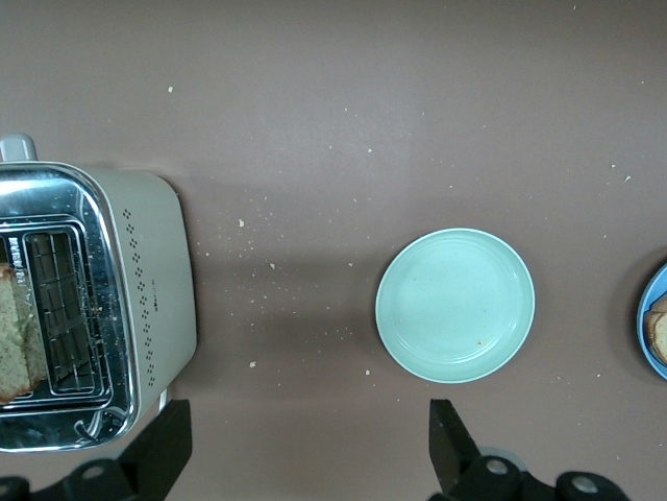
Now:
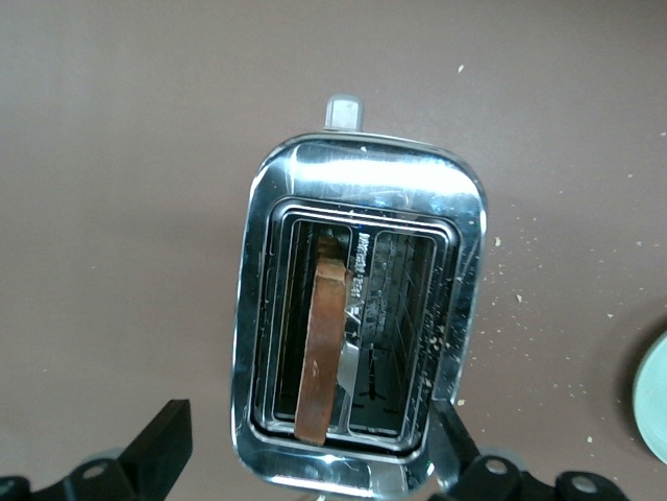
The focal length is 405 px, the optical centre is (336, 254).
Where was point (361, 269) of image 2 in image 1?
[19, 265]
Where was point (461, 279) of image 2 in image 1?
[92, 256]
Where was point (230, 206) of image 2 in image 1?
hidden
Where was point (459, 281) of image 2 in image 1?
[91, 258]
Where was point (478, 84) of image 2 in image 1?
[189, 98]
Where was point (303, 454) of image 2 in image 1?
[23, 420]
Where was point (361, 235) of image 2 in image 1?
[10, 239]
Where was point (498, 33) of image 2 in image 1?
[193, 55]
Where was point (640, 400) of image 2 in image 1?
[390, 329]
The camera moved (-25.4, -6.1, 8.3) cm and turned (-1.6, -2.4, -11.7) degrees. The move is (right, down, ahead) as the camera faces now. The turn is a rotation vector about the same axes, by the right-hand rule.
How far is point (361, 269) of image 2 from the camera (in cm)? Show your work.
Same point in image 1: (19, 265)
Lens distortion: small
With the camera's turn undone = (19, 265) rotated by (1.6, 2.4, 11.7) degrees = (50, 193)
Shift in x = 50 - 361 = -311 px
Pixels from centre = 50 - 336 = -286 px
Depth = (focal length · move right - pixels from centre · move ahead) / shift = (405 · (-25.4) - (-286) · 8.3) / (-311) = (-10287 - (-2373.8)) / (-311) = -7913.2 / (-311) = 25.4 cm
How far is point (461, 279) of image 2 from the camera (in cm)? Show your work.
Same point in image 1: (92, 256)
Lens distortion: small
With the camera's turn undone = (92, 256) rotated by (1.6, 2.4, 11.7) degrees = (120, 198)
Shift in x = 120 - 461 = -341 px
Pixels from centre = 120 - 336 = -216 px
Depth = (focal length · move right - pixels from centre · move ahead) / shift = (405 · (-25.4) - (-216) · 8.3) / (-341) = (-10287 - (-1792.8)) / (-341) = -8494.2 / (-341) = 24.9 cm
